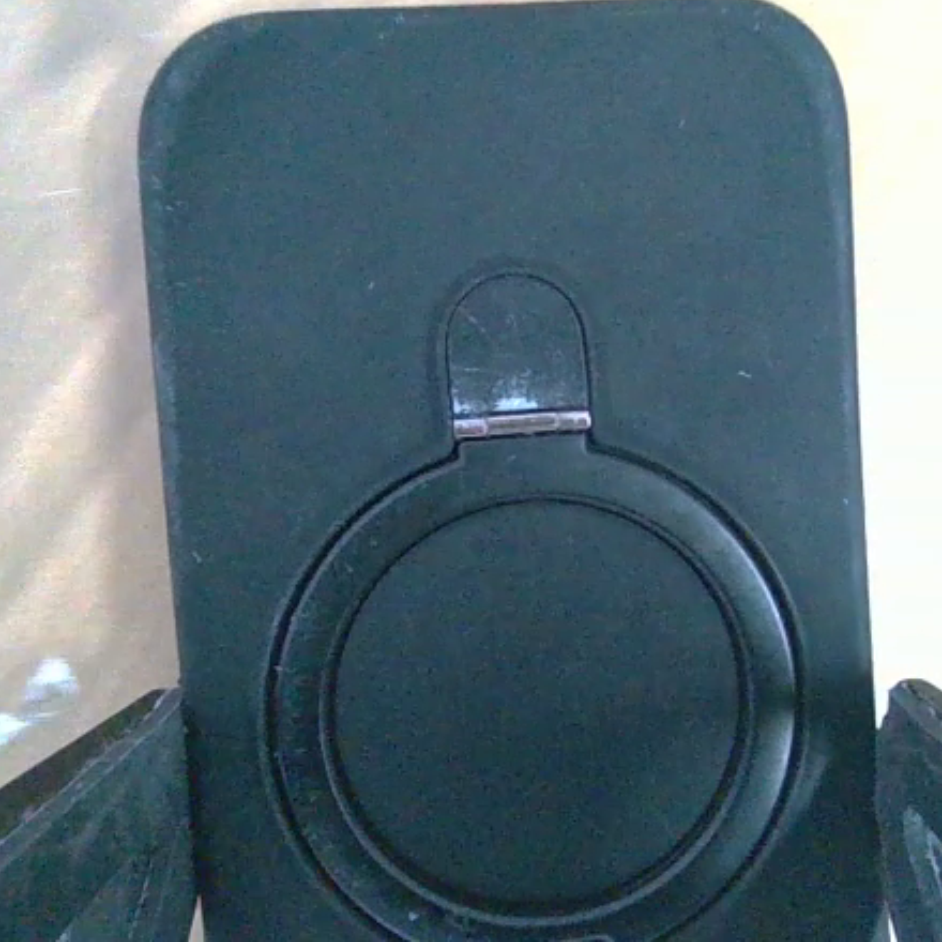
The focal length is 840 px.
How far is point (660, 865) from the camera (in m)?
0.089
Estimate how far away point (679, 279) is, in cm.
9.0
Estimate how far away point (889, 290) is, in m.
0.101
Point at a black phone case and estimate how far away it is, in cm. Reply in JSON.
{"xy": [508, 343], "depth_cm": 8.9}
